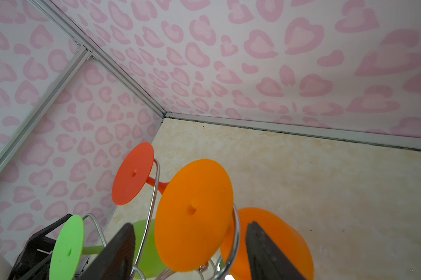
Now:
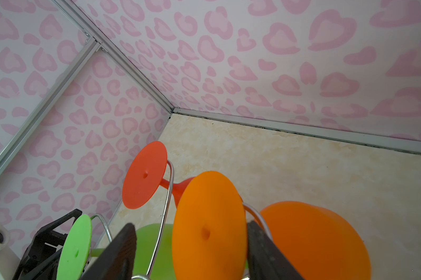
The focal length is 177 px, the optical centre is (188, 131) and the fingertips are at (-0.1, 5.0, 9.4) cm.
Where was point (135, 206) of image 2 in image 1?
[124, 202]
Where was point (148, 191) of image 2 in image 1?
[135, 188]
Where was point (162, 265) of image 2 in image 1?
[151, 255]
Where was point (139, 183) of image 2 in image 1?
[127, 181]
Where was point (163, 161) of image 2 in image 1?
[150, 159]
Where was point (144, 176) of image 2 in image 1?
[133, 175]
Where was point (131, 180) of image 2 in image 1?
[120, 179]
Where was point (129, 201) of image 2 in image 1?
[118, 198]
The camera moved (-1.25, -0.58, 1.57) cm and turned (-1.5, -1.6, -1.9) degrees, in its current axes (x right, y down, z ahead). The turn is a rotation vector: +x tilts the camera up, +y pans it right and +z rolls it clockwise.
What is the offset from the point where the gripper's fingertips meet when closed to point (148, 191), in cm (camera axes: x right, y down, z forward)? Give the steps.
Same point in image 1: (135, 188)
Lens distortion: small
With the camera's turn undone = (135, 188) rotated by (1.5, 1.6, 1.9) degrees = (139, 181)
Parallax in y = 181 - 191 = -10 px
Pixels from centre = 181 - 131 = 50 px
Depth = (focal length * move down - pixels from centre * move ahead) / parallax = (177 * (-0.58) - 50 * 1.57) / (-10) = (-102.66 - 78.5) / (-10) = -181.16 / (-10) = 18.1 cm
Right of the camera ~ -4.1 cm
Down from the camera ~ 5.7 cm
Offset = (right, down, depth) - fingertips = (-4.1, 5.7, 18.1) - (-0.1, 5.0, 9.4) = (-4.0, 0.7, 8.7) cm
Between the fingers? no
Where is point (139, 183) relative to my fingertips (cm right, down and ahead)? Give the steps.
Same point in image 1: (127, 181)
Lens distortion: small
With the camera's turn undone = (127, 181) rotated by (1.5, 1.6, 1.9) degrees = (131, 174)
Parallax in y = 174 - 183 = -9 px, too small to triangulate
Depth by eye ~ 20.0 cm
Right of the camera ~ -5.5 cm
Down from the camera ~ 5.5 cm
Offset = (right, down, depth) - fingertips = (-5.5, 5.5, 20.0) - (-0.1, 5.0, 9.4) = (-5.4, 0.5, 10.6) cm
Between the fingers? no
